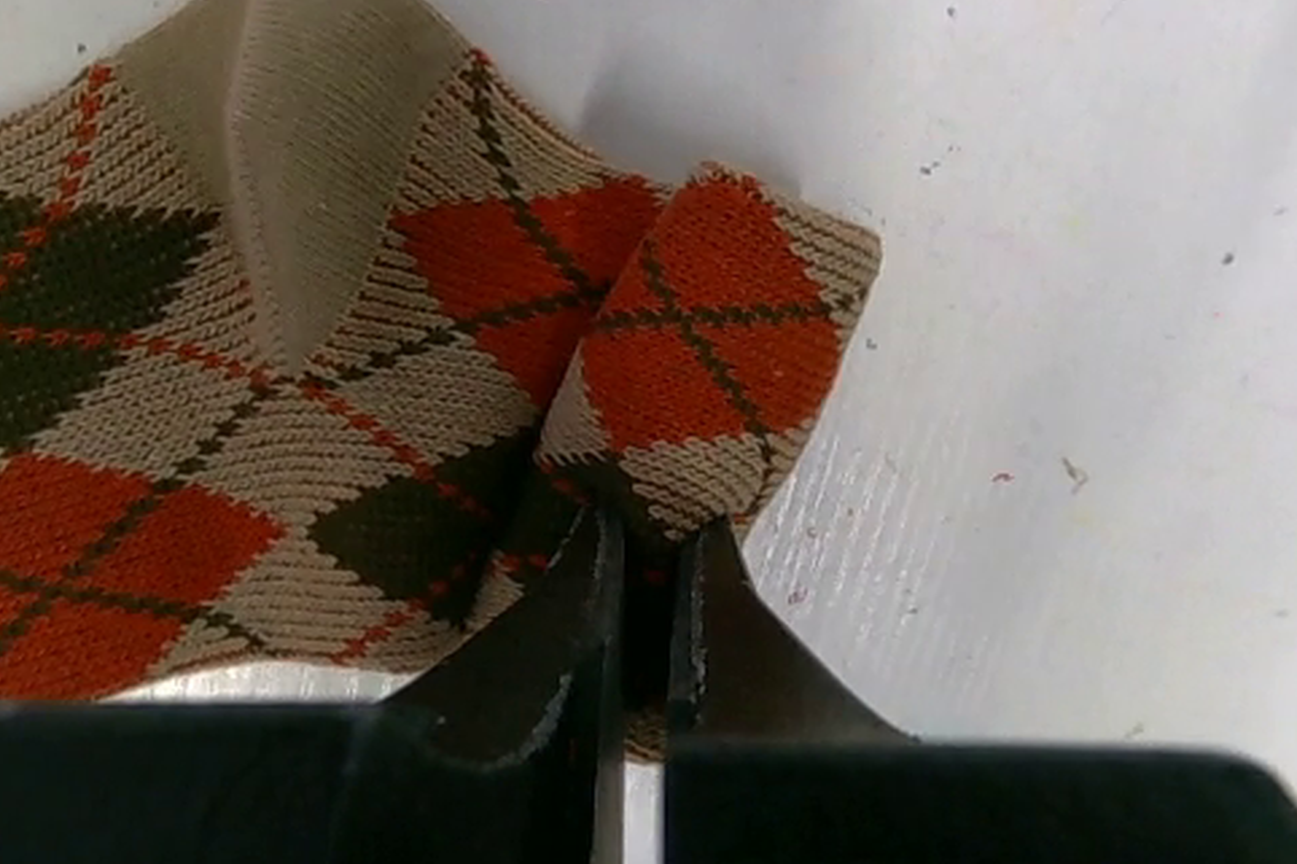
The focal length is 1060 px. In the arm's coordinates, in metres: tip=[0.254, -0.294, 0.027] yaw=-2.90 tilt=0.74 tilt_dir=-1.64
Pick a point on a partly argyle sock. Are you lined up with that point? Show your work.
Partly argyle sock: at (262, 345)
Going straight down, the gripper lands at: (639, 494)
Gap right in the picture ≈ -0.053 m
Gap up in the picture ≈ 0.027 m
Picture right, in the arm's axes = (cos(yaw), sin(yaw)) = (cos(-2.90), sin(-2.90)) = (-0.971, -0.239)
Picture up, in the arm's axes = (-sin(yaw), cos(yaw)) = (0.239, -0.971)
Move = gap right × picture right + gap up × picture up = -0.053 × (-0.971, -0.239) + 0.027 × (0.239, -0.971) = (0.058, -0.014) m
Goal = tip + move = (0.254, -0.294) + (0.058, -0.014) = (0.312, -0.308) m
Distance to move = √(0.058² + (-0.014)²) = 0.060 m
Lined up (within 0.02 m)? 0.060 ≥ 0.02, so no
